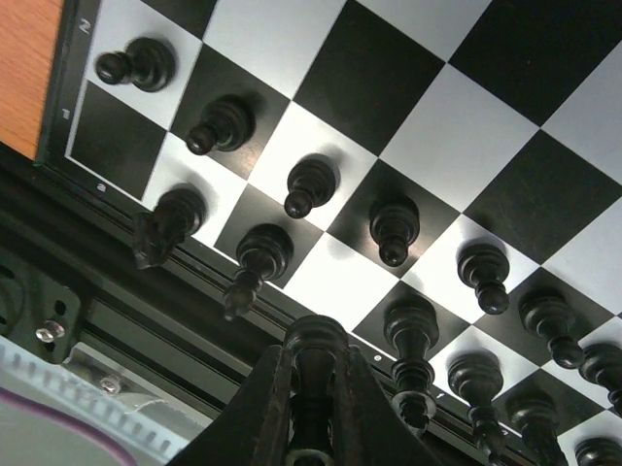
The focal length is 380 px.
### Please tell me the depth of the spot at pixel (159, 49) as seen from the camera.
~11.2 cm

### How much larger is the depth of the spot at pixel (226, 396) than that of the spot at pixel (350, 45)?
~10.9 cm

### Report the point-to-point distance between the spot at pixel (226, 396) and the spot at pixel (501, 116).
~19.3 cm

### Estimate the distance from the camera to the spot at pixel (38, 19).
~13.7 cm

